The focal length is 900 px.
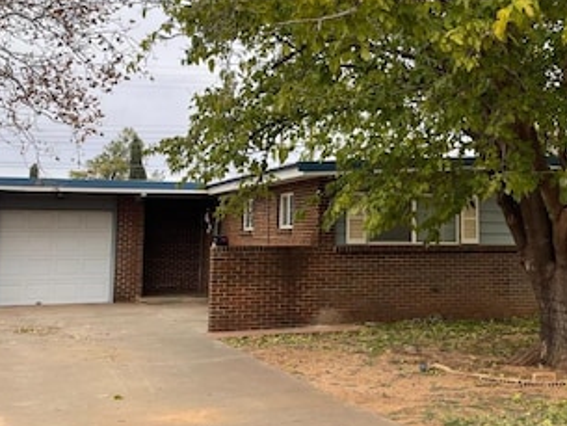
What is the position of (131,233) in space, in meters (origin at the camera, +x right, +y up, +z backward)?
(-3.30, -0.42, -20.48)

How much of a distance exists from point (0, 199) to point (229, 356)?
9277mm

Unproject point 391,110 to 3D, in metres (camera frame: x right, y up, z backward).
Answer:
(1.18, 1.12, -9.76)

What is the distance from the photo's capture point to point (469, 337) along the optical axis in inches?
532

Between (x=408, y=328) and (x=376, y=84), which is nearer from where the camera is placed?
(x=376, y=84)

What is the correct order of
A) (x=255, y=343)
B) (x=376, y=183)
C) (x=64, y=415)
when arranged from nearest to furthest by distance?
(x=64, y=415) → (x=376, y=183) → (x=255, y=343)

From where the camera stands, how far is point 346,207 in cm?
1076

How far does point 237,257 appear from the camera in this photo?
14776 millimetres

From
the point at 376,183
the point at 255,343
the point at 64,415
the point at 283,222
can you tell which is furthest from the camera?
the point at 283,222

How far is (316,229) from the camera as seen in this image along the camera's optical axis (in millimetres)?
15594

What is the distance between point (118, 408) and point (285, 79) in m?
3.87

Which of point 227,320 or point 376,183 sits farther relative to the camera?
point 227,320

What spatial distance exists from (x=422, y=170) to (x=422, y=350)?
9.71 ft

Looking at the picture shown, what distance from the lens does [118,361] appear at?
11.5 m

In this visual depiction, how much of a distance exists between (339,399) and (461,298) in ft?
24.6

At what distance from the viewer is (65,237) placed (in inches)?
791

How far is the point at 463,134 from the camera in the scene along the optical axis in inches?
417

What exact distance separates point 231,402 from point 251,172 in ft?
11.7

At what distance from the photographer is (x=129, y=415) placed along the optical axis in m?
8.33

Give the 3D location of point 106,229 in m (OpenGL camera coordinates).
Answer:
(-3.81, -0.33, -20.43)

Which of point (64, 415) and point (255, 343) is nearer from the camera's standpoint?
point (64, 415)

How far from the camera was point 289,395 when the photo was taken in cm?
917

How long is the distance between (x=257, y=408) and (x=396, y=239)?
306 inches
